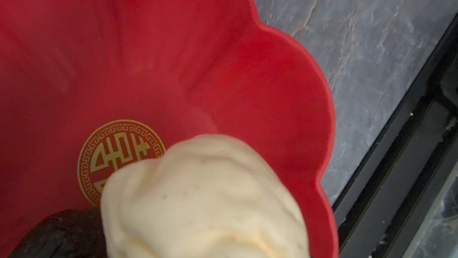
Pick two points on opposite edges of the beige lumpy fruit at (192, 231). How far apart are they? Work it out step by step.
True size ~ 5.9 cm
Edge pixels: (104, 231), (306, 231)
Apparent size = 306 - 104 = 202 px
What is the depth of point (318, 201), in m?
0.132
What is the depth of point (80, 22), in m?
0.157
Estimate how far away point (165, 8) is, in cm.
15.5
